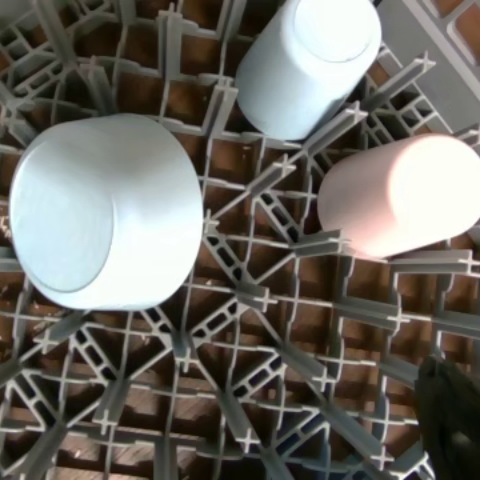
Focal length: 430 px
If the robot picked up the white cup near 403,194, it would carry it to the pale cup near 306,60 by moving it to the left in the frame.
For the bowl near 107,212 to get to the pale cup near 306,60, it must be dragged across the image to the right.
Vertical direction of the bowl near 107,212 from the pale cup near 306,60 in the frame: down
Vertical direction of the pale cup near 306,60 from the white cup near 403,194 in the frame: up
